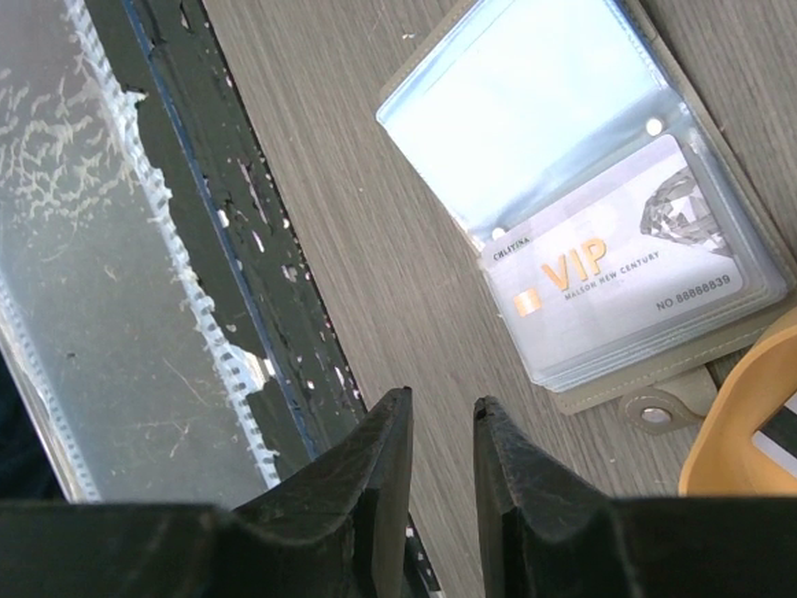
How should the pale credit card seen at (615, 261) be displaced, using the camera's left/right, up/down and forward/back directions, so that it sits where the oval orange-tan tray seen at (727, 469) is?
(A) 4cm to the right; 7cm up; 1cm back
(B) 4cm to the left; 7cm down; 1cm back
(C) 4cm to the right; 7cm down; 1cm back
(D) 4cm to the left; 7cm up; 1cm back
(C)
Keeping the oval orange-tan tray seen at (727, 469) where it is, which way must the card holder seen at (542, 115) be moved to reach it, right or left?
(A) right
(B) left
(A)
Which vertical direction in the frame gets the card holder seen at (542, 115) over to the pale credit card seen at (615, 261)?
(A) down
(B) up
(A)
